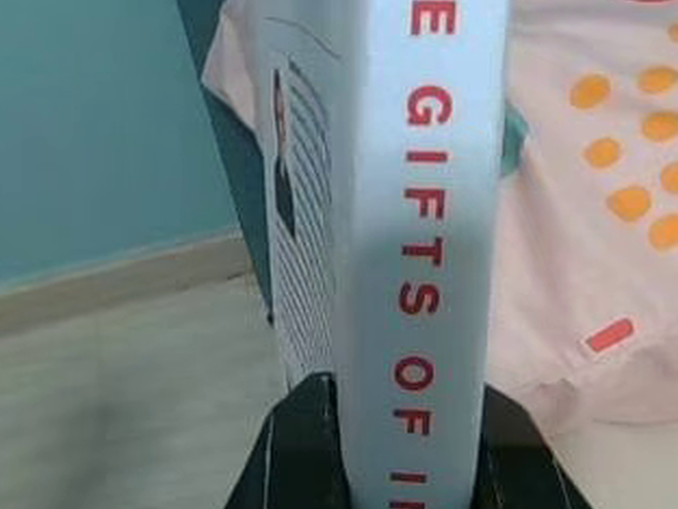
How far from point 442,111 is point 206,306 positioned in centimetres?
92.2

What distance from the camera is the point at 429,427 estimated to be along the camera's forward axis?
0.073m

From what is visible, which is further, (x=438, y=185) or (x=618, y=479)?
(x=618, y=479)

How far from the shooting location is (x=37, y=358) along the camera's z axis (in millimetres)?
943

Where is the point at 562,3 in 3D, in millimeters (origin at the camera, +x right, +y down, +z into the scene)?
(92, -103, 373)

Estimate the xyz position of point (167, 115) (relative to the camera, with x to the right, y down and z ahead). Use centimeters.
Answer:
(-15.6, -12.5, 81.6)

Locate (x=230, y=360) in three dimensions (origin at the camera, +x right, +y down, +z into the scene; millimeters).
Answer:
(-113, 112, 922)

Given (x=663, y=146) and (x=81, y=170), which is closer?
(x=663, y=146)

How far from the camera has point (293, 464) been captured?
77 millimetres

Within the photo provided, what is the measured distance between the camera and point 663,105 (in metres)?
0.342

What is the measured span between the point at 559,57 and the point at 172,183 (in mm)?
576

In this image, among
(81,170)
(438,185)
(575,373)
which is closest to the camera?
(438,185)

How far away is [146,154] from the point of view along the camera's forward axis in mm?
841

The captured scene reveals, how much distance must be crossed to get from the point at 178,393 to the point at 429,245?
85.9 centimetres

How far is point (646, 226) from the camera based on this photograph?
333mm

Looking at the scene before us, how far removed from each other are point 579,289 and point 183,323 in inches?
27.04

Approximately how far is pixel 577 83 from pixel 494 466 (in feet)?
0.956

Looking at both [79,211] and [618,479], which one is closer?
[618,479]

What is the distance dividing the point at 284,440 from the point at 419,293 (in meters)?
0.020

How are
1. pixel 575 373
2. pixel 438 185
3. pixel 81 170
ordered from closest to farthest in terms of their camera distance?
1. pixel 438 185
2. pixel 575 373
3. pixel 81 170

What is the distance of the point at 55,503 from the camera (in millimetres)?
834

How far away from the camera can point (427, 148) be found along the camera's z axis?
69 mm

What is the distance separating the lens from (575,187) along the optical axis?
1.102 ft
